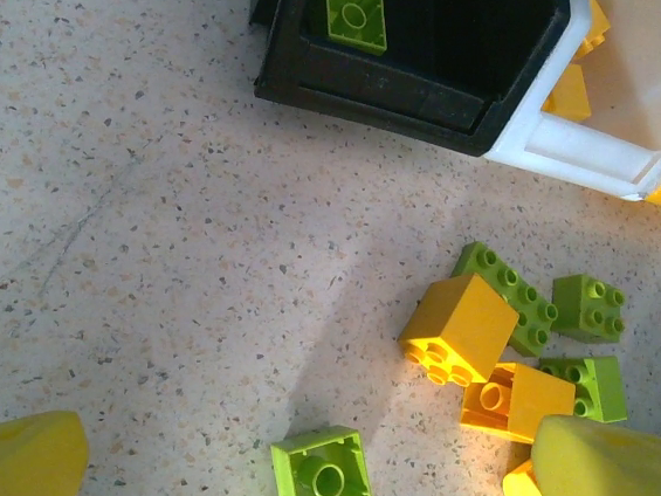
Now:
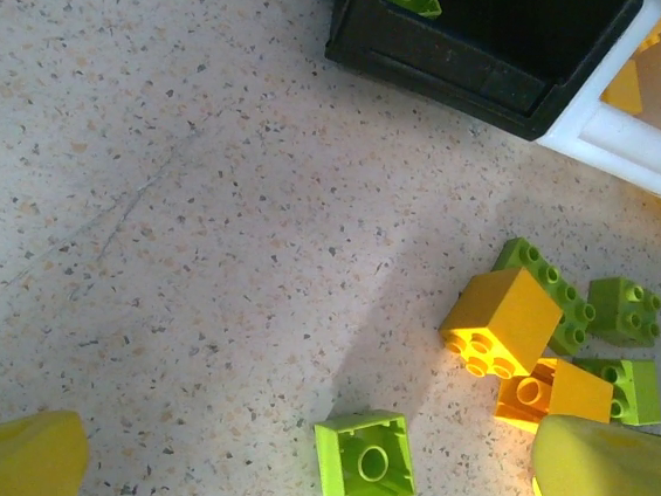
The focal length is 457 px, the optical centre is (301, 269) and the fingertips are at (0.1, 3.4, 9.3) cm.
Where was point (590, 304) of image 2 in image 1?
[552, 304]
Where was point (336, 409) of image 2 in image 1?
[294, 428]
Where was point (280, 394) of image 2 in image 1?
[234, 417]
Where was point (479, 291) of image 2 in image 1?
[435, 299]
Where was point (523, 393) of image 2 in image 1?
[486, 399]
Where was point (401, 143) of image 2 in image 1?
[351, 155]
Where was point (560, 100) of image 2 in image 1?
[501, 115]
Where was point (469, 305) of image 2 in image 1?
[426, 314]
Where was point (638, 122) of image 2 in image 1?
[583, 128]
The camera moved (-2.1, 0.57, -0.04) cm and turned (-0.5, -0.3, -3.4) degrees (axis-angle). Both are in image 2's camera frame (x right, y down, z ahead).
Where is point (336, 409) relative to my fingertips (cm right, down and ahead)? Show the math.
In image 1: (294, 428)
Lens distortion: small
With the camera's turn undone = (294, 428) rotated by (0.5, 0.3, 3.4) degrees = (287, 423)
Disparity in x = 287 - 336 = -49 px
Pixels from centre = 287 - 301 = -14 px
Depth = (focal length * move right - pixels from centre * move ahead) / disparity = (457 * (-2.1) - (-14) * (-0.04)) / (-49) = (-959.7 - 0.56) / (-49) = -960.26 / (-49) = 19.6 cm
Right of the camera = (x - centre x) * depth / focal length = (336 - 301) * 19.6 / 457 = 1.5 cm
Down from the camera = (y - centre y) * depth / focal length = (409 - 269) * 19.6 / 457 = 6.0 cm
From the fingertips = (right, down, depth) - fingertips = (1.5, 6.0, 19.6) - (0.1, 3.4, 9.3) = (1.4, 2.6, 10.3) cm
Is that point where the fingertips would close? no
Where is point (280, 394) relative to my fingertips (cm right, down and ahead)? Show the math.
In image 1: (234, 417)
Lens distortion: small
With the camera's turn undone = (234, 417) rotated by (0.5, 0.3, 3.4) degrees = (228, 408)
Disparity in x = 228 - 280 = -52 px
Pixels from centre = 228 - 301 = -73 px
Depth = (focal length * move right - pixels from centre * move ahead) / disparity = (457 * (-2.1) - (-73) * (-0.04)) / (-52) = (-959.7 - 2.92) / (-52) = -962.62 / (-52) = 18.5 cm
Right of the camera = (x - centre x) * depth / focal length = (280 - 301) * 18.5 / 457 = -0.9 cm
Down from the camera = (y - centre y) * depth / focal length = (394 - 269) * 18.5 / 457 = 5.1 cm
From the fingertips = (right, down, depth) - fingertips = (-0.9, 5.1, 18.5) - (0.1, 3.4, 9.3) = (-1.0, 1.7, 9.2) cm
Is that point where the fingertips would close? no
